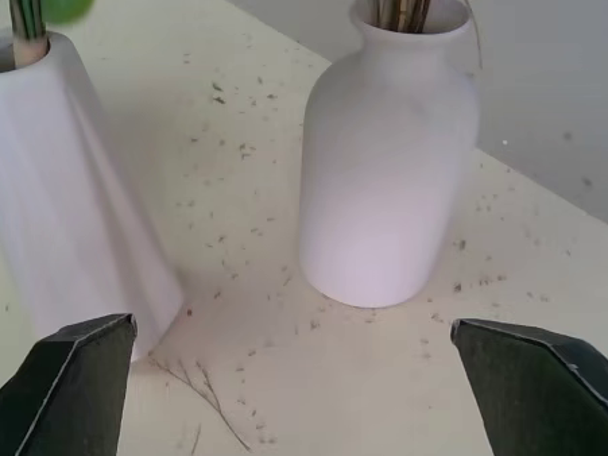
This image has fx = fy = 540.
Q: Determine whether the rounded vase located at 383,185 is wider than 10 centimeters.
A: nope
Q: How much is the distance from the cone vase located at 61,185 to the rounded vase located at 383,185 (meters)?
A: ~0.133 meters
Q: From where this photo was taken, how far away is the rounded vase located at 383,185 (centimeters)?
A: ~23.3 centimeters
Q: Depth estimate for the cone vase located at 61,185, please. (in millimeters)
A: ~192 millimeters
